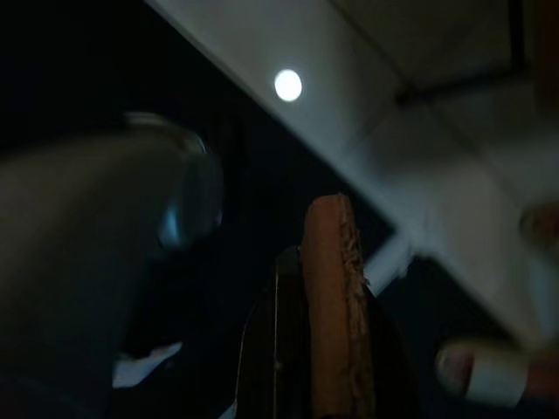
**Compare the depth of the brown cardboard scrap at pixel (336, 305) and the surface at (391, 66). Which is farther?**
the surface at (391, 66)

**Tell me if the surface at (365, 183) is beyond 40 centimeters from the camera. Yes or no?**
yes

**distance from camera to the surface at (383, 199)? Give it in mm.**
666 millimeters

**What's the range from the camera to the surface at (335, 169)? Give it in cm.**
61.8 centimeters

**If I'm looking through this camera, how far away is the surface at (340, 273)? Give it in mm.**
72 millimeters

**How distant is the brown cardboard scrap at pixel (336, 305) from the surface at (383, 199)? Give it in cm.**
62.5 centimeters

